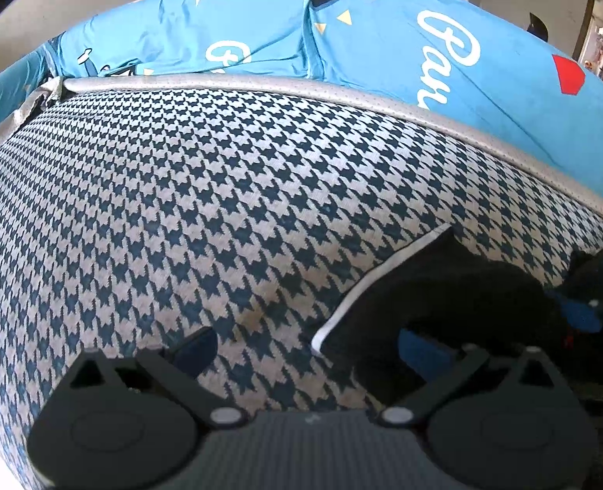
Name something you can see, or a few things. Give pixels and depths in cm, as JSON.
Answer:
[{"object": "houndstooth cover", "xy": [187, 211], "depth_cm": 21.5}]

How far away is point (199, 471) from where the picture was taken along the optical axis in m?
0.038

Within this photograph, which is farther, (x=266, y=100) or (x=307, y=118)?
(x=266, y=100)

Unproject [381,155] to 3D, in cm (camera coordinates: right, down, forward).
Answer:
(7.2, -8.2, 24.9)

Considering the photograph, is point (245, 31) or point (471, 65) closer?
point (471, 65)

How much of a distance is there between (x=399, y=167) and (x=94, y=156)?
1.104ft

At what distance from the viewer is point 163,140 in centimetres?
27.3

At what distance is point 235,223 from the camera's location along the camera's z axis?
0.681 feet

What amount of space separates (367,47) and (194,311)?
13.11 inches

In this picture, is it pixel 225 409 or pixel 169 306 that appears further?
pixel 169 306

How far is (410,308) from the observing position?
0.131 m

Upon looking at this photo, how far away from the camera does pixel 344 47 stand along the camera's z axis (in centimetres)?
29.2

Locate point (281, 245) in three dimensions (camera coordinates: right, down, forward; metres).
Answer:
(-0.014, 0.000, 0.196)

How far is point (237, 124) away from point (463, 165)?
0.234 metres

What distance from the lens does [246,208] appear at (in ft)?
0.708

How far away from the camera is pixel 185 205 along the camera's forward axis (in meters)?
0.219

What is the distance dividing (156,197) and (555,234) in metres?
0.370

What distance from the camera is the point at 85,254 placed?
0.191 m
